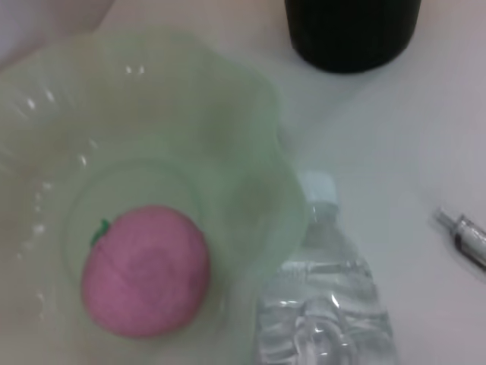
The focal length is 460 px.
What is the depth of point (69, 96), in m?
0.286
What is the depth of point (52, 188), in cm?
29.7
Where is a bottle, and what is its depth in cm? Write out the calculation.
Pixel: (342, 36)
Edges: (291, 36), (411, 36)
Span in pixels = 411 - 291 = 120 px
Actual span: about 7.1 cm
Depth = focal length * actual span / span in pixels = 460 * 7.1 / 120 = 27.2 cm
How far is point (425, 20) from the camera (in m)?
0.291
